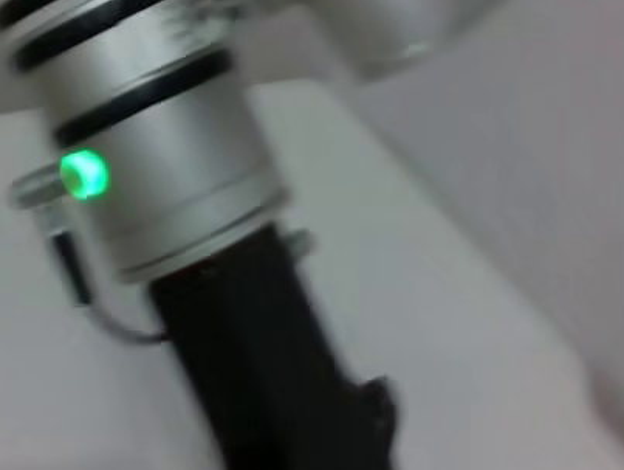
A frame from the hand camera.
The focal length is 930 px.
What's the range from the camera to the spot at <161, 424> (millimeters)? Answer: Estimated at 521 millimeters.
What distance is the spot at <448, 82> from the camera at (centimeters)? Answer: About 75.9 centimeters.
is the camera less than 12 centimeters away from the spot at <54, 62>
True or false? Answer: false
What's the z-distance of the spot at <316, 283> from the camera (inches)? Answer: It's 24.7 inches away.
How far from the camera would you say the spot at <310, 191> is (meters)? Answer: The camera is 0.703 meters from the spot at <310, 191>.
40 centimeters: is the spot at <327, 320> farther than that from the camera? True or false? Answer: true
